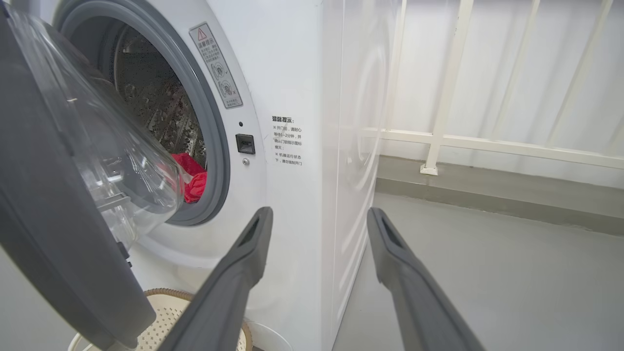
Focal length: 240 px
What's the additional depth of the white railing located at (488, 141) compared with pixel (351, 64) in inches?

25.8 in

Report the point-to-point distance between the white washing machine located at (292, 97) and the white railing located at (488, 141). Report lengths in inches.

38.7 in

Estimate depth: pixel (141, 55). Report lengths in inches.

18.3 in

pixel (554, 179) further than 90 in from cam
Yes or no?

no

